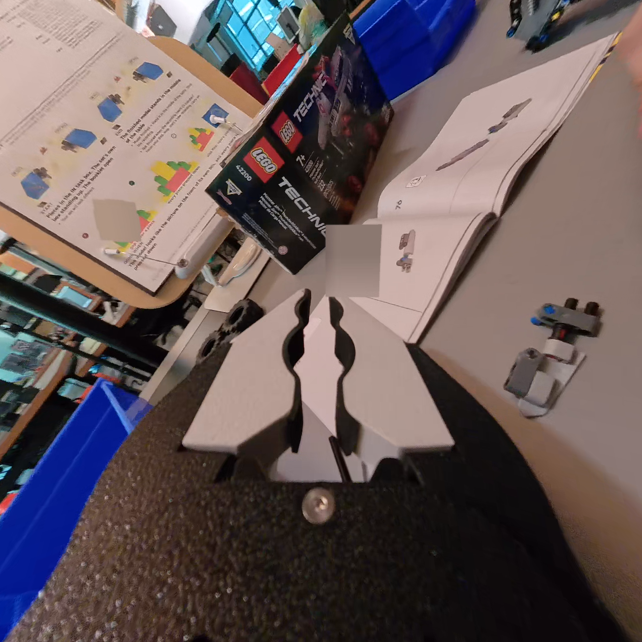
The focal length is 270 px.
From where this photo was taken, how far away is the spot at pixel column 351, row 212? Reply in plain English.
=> The spot at pixel column 351, row 212 lies at roughly 34.5 cm from the camera.
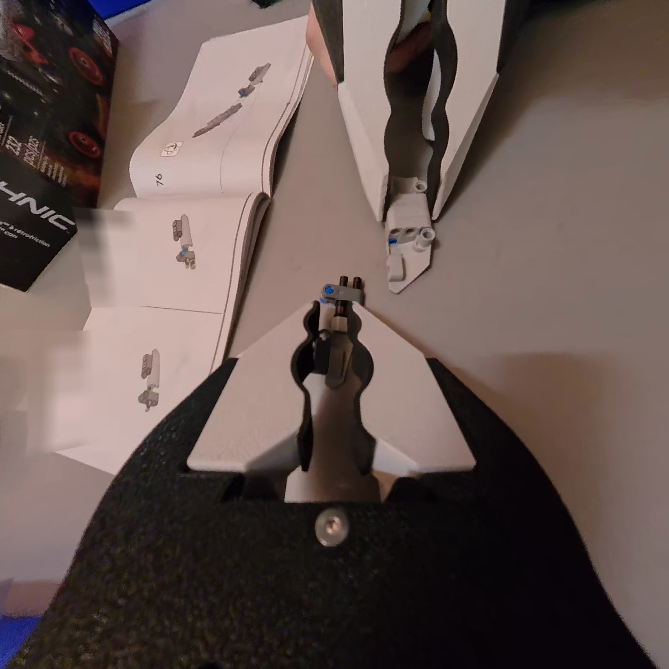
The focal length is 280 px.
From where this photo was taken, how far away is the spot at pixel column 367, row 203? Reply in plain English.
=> The spot at pixel column 367, row 203 lies at roughly 17.9 cm from the camera.
